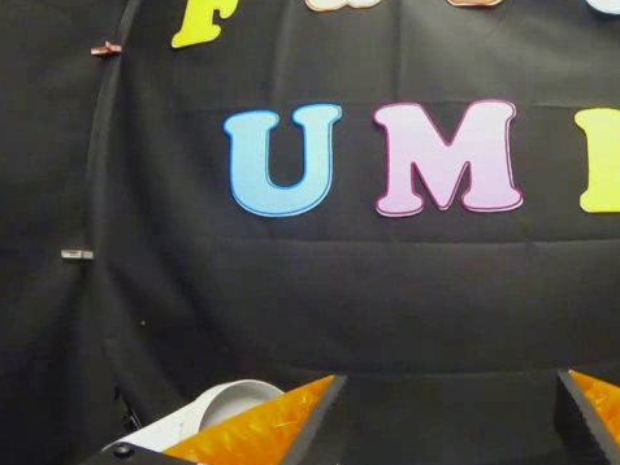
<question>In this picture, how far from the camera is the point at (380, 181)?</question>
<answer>Maybe 1.030 metres.</answer>
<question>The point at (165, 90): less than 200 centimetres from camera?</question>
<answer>Yes.</answer>
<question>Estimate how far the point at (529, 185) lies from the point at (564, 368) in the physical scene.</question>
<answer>0.542 metres</answer>
